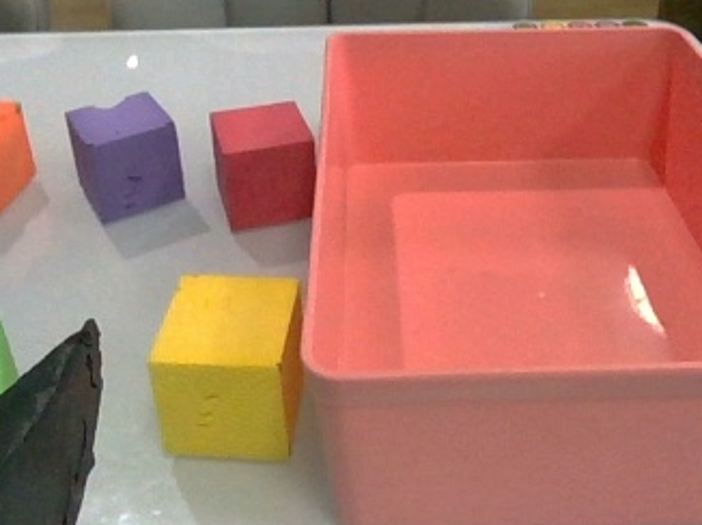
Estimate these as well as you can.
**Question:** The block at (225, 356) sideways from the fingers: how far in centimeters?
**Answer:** 7 cm left

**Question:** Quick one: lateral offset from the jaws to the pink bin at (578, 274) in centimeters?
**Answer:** 13 cm right

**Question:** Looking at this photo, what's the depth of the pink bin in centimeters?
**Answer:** 53 cm

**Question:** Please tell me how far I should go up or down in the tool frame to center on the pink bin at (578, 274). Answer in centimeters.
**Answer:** 26 cm down

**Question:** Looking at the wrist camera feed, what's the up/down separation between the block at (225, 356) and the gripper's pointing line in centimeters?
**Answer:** 20 cm down

